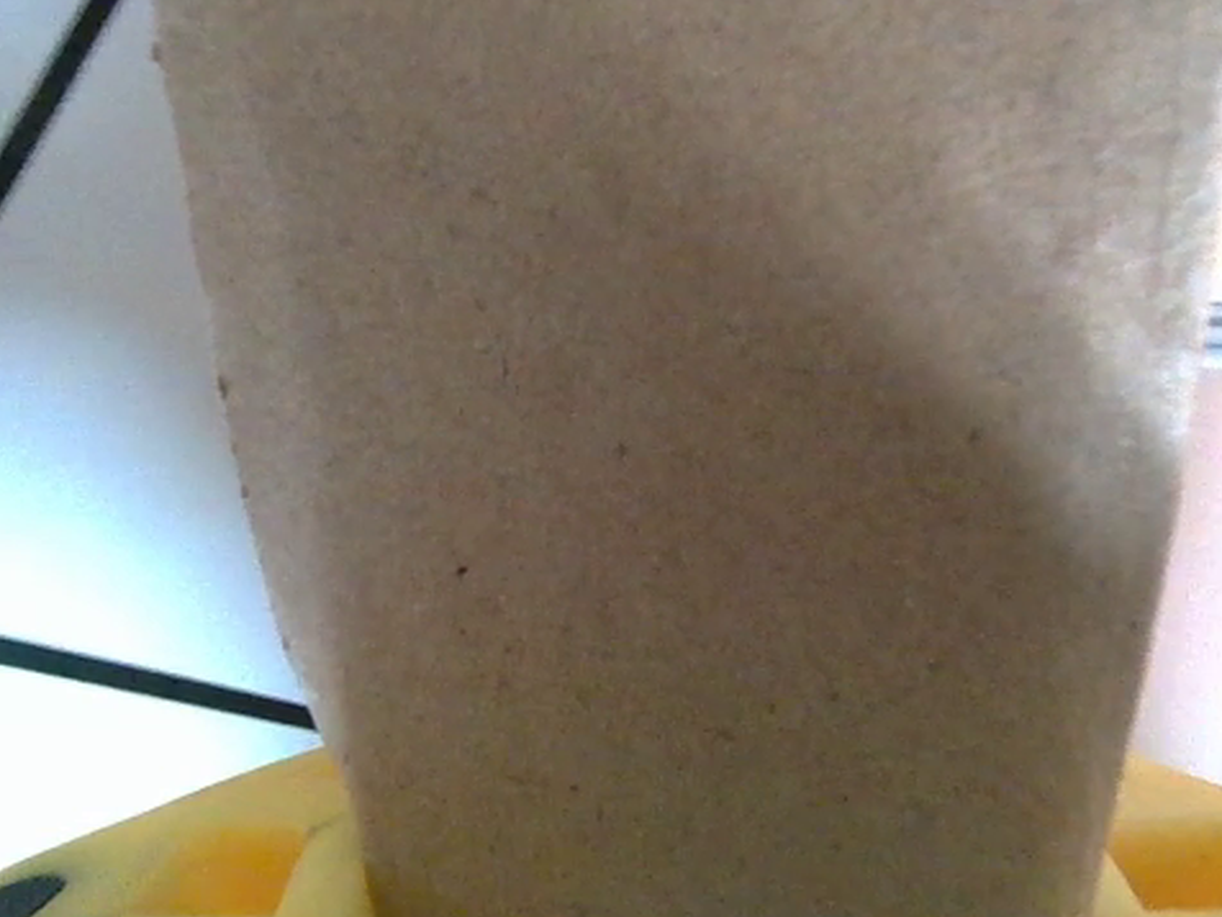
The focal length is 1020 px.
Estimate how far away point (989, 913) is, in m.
0.062
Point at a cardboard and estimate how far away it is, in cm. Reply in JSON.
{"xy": [702, 165], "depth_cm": 5.3}
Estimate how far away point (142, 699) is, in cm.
15.5
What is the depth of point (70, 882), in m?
0.064
